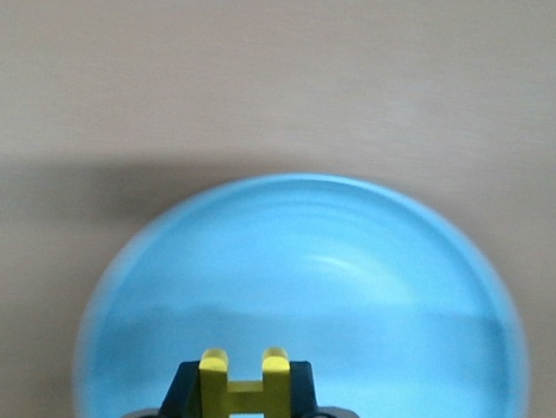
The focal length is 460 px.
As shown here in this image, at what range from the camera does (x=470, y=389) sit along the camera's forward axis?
22.0 centimetres

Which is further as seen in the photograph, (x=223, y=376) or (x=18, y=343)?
(x=18, y=343)

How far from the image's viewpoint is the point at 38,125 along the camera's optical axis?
219 millimetres

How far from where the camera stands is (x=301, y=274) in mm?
221

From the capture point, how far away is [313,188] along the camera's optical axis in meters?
0.204

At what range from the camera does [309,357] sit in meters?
0.224

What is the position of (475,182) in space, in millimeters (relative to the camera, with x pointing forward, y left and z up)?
(222, -95, 13)

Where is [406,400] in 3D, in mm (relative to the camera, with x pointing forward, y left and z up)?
(226, -63, -95)

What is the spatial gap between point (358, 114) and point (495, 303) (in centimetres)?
10.5

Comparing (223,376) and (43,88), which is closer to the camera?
(223,376)

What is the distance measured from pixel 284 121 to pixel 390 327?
11.2 centimetres

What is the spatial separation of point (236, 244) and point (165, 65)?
0.297ft

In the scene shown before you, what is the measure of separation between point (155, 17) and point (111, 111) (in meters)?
0.048

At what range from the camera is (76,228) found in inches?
8.78

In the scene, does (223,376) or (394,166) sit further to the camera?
(394,166)

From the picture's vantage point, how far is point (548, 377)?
0.230m

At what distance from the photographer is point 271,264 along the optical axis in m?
0.221

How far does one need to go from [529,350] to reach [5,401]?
26.6 centimetres

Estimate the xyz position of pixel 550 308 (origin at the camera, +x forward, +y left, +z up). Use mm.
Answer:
(227, -135, -50)

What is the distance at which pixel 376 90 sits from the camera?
0.218 meters

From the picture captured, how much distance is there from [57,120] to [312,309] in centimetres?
15.2
